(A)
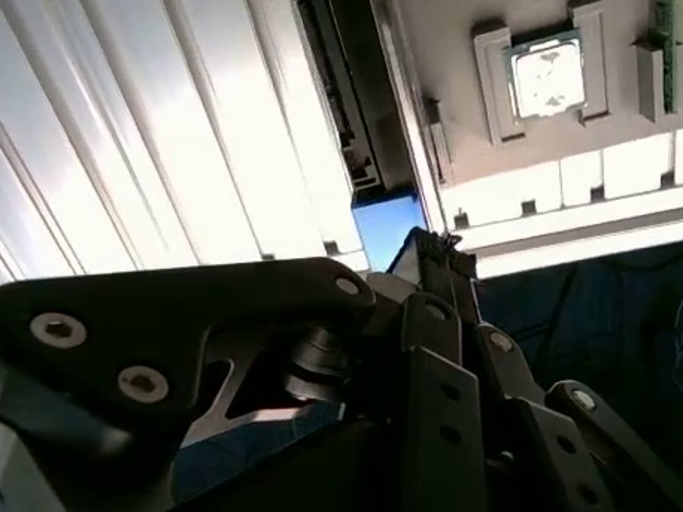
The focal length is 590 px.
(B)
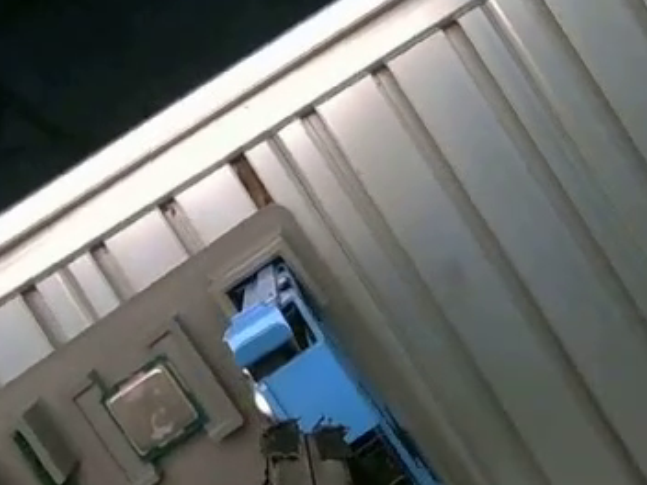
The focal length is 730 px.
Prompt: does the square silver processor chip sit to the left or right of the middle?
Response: Left

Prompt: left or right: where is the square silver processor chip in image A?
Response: Right

